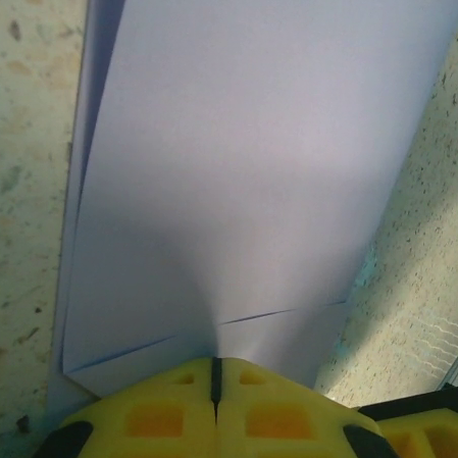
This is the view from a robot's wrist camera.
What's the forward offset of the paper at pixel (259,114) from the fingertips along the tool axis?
1.4 cm

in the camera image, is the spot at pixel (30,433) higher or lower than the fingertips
lower

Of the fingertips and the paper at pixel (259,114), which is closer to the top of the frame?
the paper at pixel (259,114)

